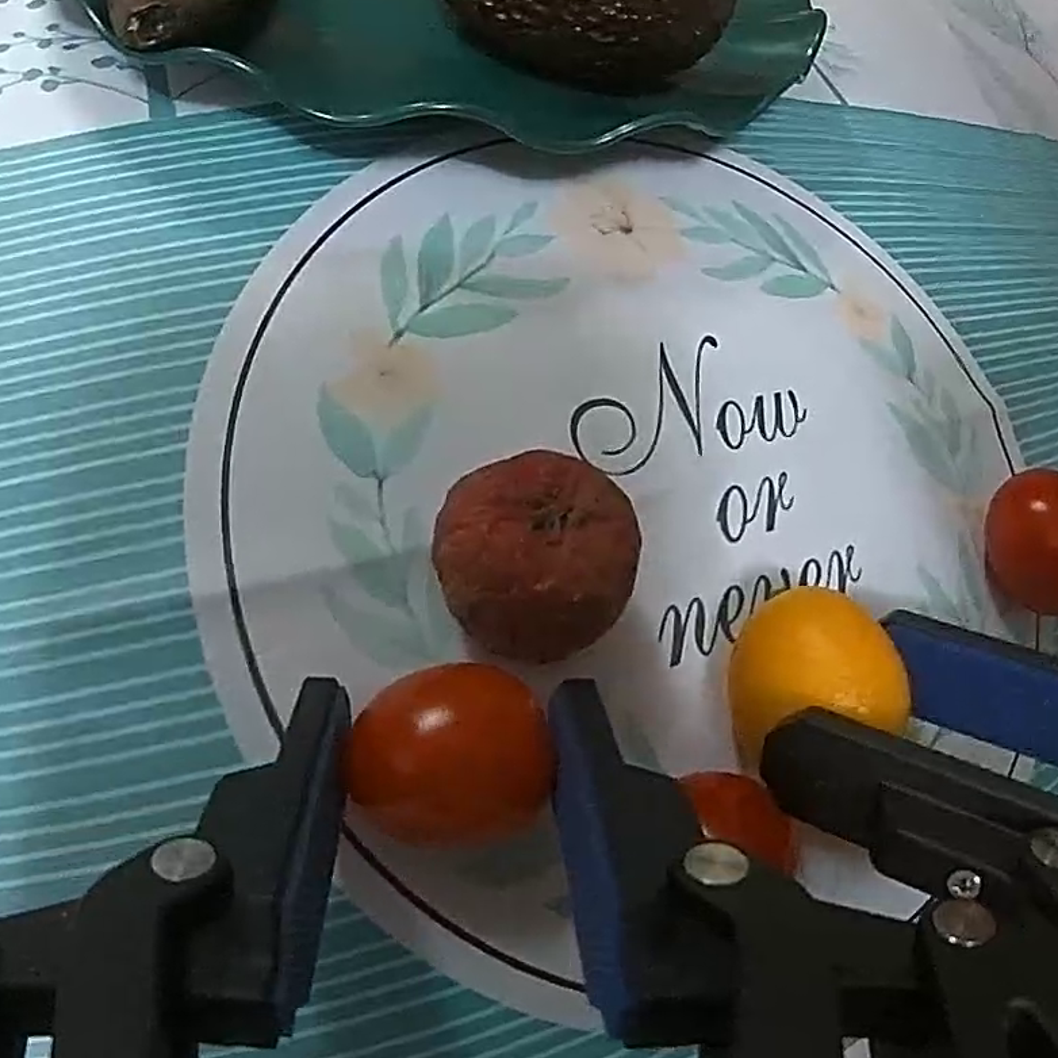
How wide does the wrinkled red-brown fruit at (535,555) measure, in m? 0.032 meters
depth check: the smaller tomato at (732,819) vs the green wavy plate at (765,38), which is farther the green wavy plate
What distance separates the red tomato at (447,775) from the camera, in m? 0.107 meters
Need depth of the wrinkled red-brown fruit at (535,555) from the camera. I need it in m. 0.118 meters
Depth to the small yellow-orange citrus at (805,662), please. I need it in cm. 12.5 centimeters
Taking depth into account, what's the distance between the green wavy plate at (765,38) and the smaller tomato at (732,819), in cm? 20.4 centimeters
